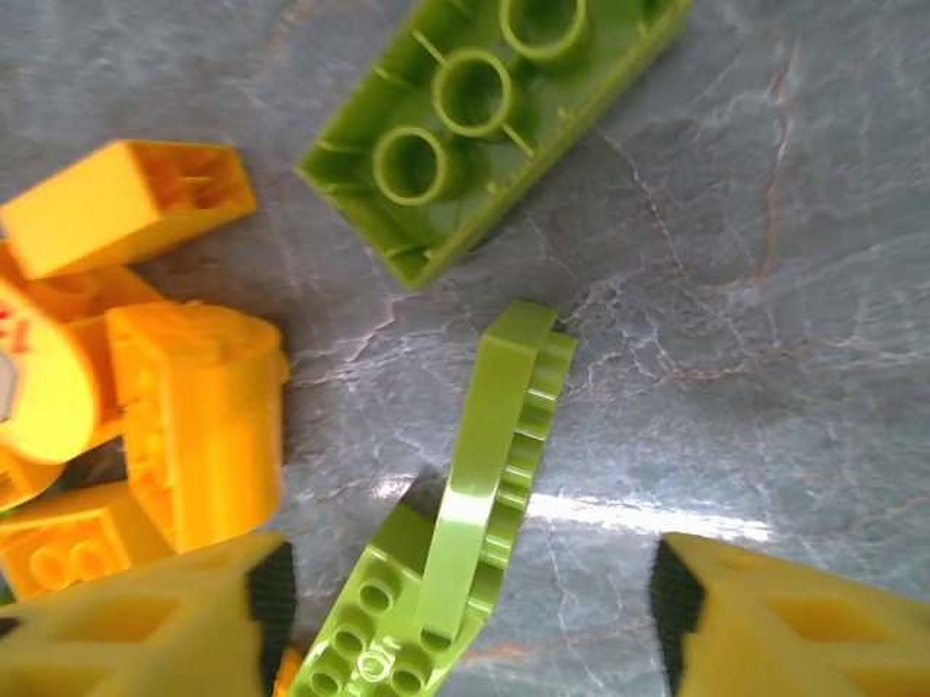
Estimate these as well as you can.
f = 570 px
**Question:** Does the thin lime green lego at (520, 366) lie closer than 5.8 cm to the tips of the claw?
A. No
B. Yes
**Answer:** B

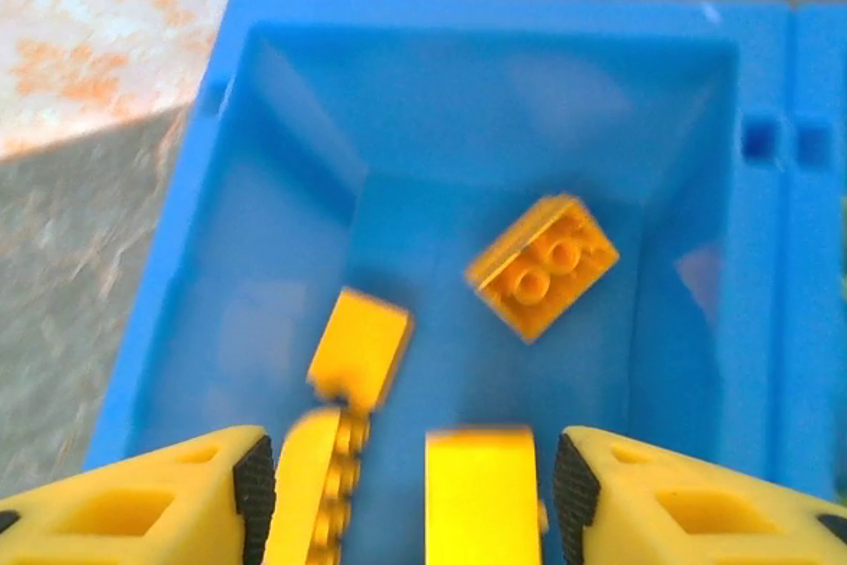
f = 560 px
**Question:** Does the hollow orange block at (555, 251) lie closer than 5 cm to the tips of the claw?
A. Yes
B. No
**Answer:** B

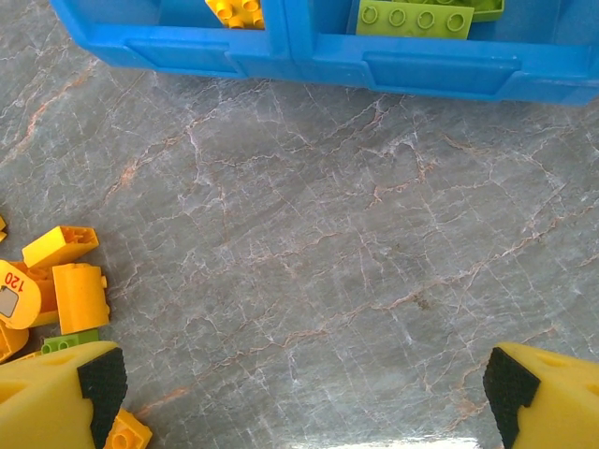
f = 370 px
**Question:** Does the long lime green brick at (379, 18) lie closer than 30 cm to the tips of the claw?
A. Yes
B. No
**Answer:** A

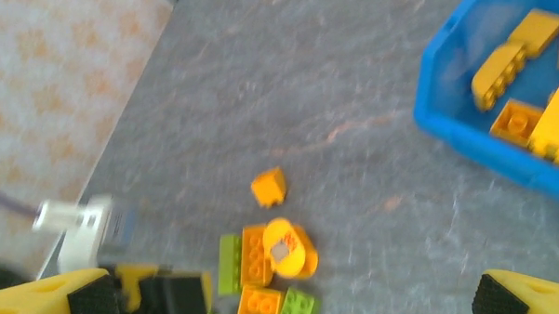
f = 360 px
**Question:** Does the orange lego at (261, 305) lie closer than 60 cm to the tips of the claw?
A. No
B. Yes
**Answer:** B

